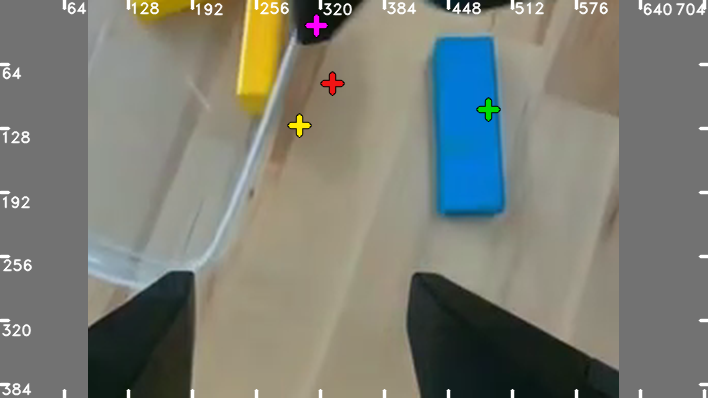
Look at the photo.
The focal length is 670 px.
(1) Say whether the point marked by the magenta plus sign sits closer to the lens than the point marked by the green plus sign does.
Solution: yes
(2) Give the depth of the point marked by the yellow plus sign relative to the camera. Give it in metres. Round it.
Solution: The distance between the lens and the point marked by the yellow plus sign is 0.30 m.
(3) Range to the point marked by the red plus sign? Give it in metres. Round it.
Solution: The photo places the point marked by the red plus sign at a depth of 0.30 m.
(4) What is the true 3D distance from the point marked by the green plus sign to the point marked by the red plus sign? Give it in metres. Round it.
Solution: The 3D distance between the point marked by the green plus sign and the point marked by the red plus sign comes to 0.07 m.
